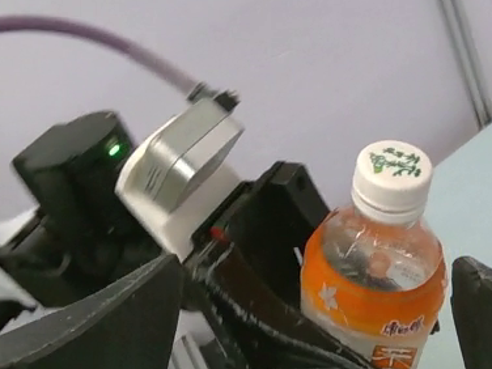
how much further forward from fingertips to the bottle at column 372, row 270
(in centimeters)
roughly 3.5 centimeters
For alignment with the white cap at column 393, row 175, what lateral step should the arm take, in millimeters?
30 millimeters right
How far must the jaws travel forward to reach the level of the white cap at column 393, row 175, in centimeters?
roughly 5.4 centimeters
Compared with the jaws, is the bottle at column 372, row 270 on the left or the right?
right
